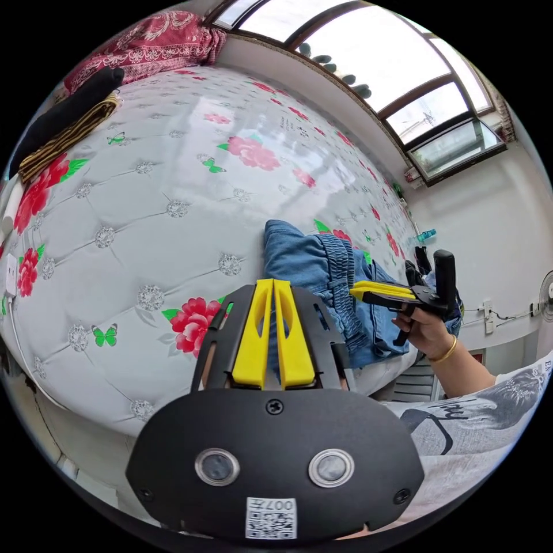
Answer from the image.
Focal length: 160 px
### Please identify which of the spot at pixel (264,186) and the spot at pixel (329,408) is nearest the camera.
The spot at pixel (329,408).

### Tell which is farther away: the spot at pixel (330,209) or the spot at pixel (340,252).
The spot at pixel (330,209).

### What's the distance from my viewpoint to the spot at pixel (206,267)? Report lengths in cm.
Roughly 23.9 centimeters.

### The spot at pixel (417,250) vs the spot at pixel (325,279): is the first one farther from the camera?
Yes.

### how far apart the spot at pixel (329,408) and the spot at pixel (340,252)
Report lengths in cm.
Roughly 28.1 centimeters.

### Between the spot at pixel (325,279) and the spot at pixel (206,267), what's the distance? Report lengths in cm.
Roughly 19.5 centimeters.

